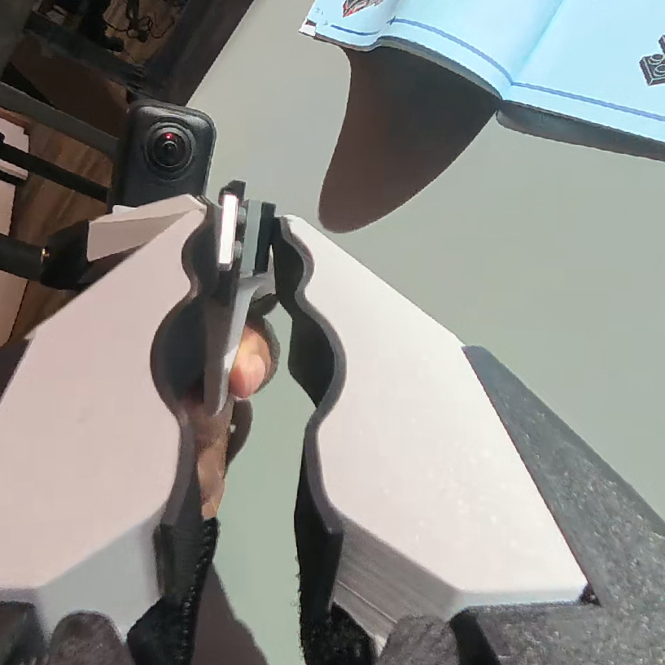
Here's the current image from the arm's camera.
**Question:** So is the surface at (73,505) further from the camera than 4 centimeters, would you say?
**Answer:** yes

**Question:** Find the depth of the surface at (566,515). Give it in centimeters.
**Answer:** 7.8 centimeters

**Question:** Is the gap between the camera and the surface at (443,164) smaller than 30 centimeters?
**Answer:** yes

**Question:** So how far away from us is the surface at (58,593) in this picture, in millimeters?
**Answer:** 63 millimeters

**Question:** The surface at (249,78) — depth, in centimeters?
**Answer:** 38.7 centimeters

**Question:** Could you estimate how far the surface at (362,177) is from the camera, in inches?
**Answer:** 10.7 inches

